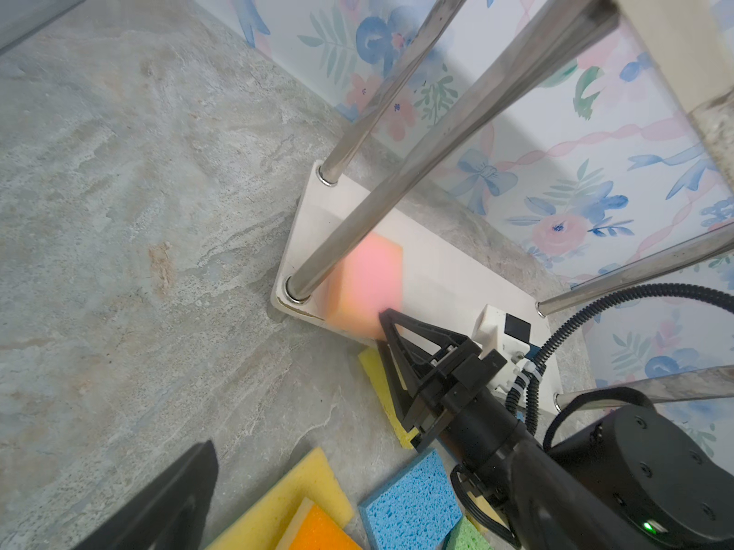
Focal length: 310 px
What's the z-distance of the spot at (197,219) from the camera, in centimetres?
33.9 centimetres
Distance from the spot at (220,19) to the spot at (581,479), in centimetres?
68.2 centimetres
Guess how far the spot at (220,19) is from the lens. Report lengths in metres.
0.494 metres
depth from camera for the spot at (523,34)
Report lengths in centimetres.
11.9 centimetres
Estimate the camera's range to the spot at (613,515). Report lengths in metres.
0.065 metres
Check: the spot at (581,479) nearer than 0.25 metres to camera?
Yes
